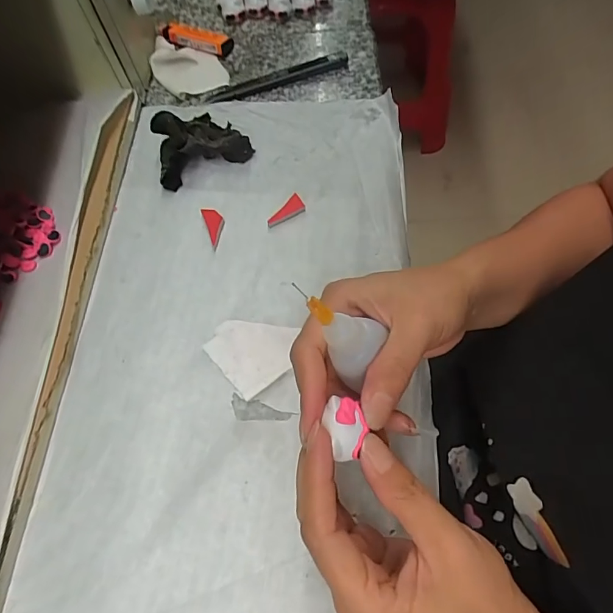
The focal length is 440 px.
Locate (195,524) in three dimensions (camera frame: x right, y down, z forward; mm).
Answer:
(-64, 126, 252)

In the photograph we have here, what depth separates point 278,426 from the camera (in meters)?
0.273

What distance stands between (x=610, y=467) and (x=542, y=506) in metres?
0.038

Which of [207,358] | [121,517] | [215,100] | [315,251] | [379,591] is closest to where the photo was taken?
[379,591]

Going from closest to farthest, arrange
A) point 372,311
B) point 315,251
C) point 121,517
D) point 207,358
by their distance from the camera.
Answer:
1. point 372,311
2. point 121,517
3. point 207,358
4. point 315,251

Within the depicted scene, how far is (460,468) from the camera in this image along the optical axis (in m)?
0.324

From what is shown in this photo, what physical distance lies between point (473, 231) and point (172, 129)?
3.357 feet

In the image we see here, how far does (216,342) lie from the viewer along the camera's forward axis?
30.1cm

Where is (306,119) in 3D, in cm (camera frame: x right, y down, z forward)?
(0.0, -17.3, 40.4)

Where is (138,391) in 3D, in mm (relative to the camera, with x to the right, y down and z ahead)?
(-113, 57, 294)

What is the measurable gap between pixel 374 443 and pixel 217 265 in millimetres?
203

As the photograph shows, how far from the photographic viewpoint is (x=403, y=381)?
0.616ft

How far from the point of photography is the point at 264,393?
283mm

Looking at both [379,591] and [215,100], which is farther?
[215,100]

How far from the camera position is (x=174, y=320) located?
1.033 feet

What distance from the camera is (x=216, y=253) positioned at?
0.340m

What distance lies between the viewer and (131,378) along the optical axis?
0.977 ft

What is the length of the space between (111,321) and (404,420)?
0.738 feet

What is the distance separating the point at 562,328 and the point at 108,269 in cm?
31.5

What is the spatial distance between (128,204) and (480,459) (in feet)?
1.117

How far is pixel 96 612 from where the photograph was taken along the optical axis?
236 mm

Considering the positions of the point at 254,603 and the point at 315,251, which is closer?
the point at 254,603

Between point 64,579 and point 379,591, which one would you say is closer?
point 379,591
